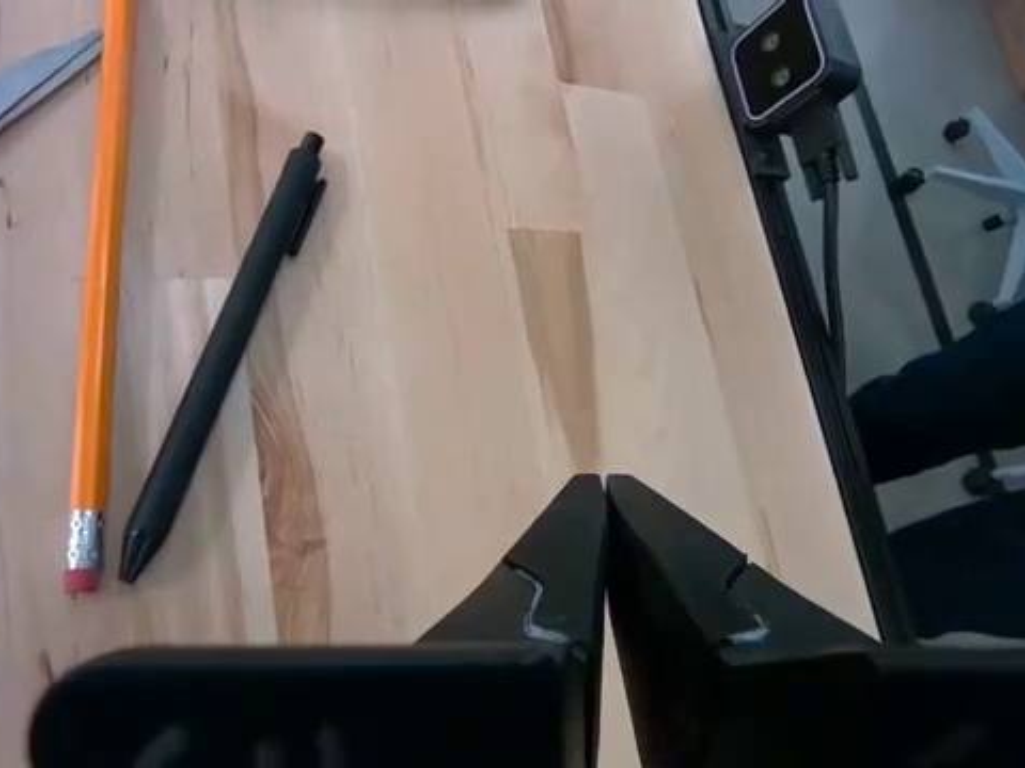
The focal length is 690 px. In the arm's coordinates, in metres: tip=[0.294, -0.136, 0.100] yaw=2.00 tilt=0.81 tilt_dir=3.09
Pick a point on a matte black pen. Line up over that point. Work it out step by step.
Matte black pen: pixel (216, 365)
Where the gripper would land: (421, 573)
Error right in the image ~ -0.064 m
Error up in the image ~ 0.052 m
Image right, in the arm's axes = (cos(yaw), sin(yaw)) = (cos(2.00), sin(2.00)) = (-0.416, 0.909)
Image up, in the arm's axes = (-sin(yaw), cos(yaw)) = (-0.909, -0.416)
Move = error right * image right + error up * image up = -0.064 * (-0.416, 0.909) + 0.052 * (-0.909, -0.416) = (-0.021, -0.080) m
New position = tip + move = (0.294, -0.136) + (-0.021, -0.080) = (0.273, -0.216) m
Distance to move = sqrt((-0.021)**2 + (-0.080)**2) = 0.083 m
Lined up to begin with (within 0.02 m)? 0.083 >= 0.02, so no
